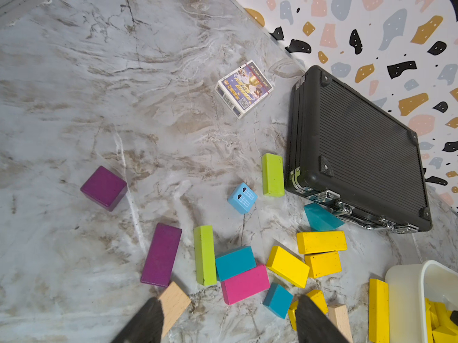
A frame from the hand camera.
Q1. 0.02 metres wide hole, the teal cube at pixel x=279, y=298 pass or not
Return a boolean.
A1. False

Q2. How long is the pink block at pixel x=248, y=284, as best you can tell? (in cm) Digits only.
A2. 6.2

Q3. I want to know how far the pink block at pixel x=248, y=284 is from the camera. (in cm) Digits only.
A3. 25.4

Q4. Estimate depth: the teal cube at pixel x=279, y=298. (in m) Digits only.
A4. 0.267

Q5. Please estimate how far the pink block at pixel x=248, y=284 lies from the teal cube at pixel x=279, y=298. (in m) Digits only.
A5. 0.049

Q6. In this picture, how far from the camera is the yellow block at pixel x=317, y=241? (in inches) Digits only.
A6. 12.4

